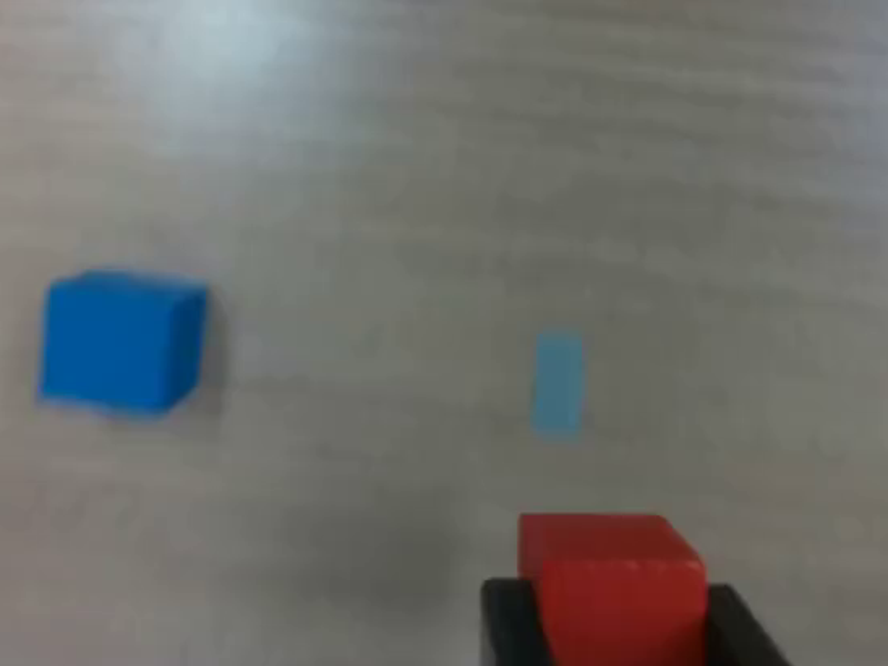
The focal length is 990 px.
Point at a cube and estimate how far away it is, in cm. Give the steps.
Position in the image: (123, 350)
Endpoints: (46, 333), (201, 349)
Size in the image = √((201 - 46)² + (349 - 333)²) = 156 px
Actual size ≈ 3.4 cm
Depth = focal length · actual size / size in the image = 990 · 3.4 / 156 = 21.6 cm
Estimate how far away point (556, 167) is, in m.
0.213
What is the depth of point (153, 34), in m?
0.214
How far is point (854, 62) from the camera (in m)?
0.205
